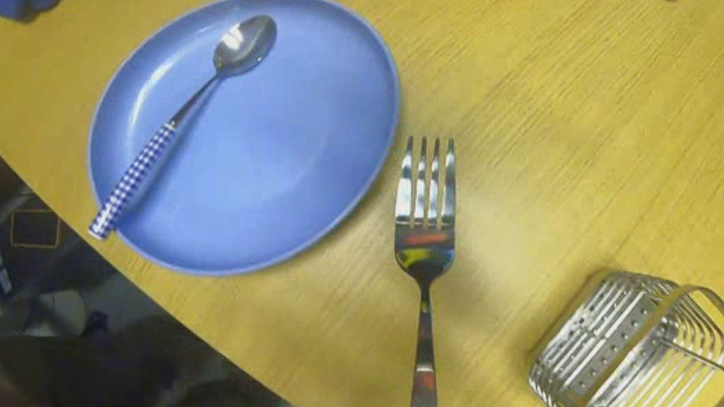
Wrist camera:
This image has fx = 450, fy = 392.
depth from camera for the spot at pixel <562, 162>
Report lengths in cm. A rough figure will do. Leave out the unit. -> 27
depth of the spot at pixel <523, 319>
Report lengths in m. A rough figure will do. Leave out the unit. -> 0.27
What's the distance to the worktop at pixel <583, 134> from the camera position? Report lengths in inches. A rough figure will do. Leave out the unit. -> 11
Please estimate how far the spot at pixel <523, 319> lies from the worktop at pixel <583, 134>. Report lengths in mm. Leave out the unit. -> 147
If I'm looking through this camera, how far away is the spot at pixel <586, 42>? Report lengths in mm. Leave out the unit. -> 282
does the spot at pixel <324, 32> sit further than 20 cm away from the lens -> yes
